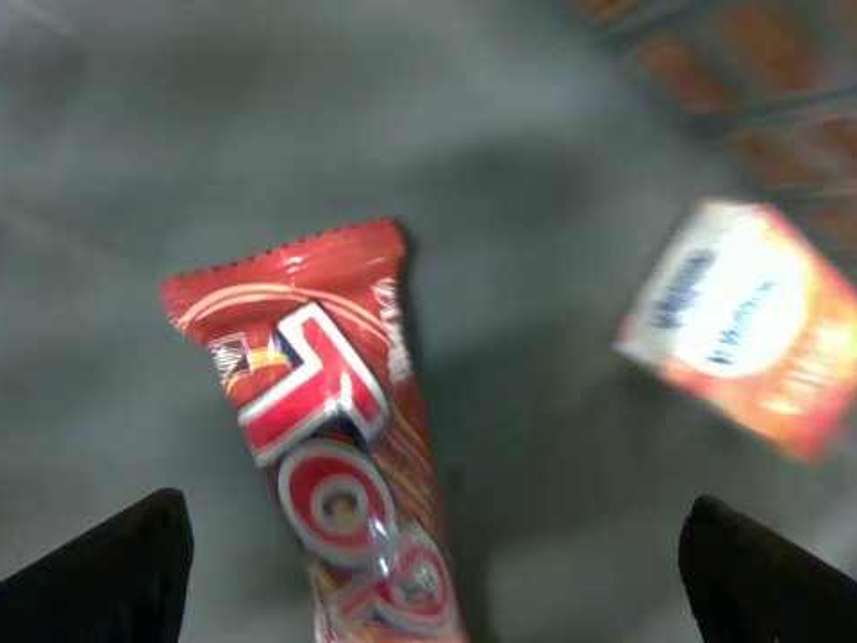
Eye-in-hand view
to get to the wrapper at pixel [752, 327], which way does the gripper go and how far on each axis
87 mm right, 0 mm up and 73 mm forward.

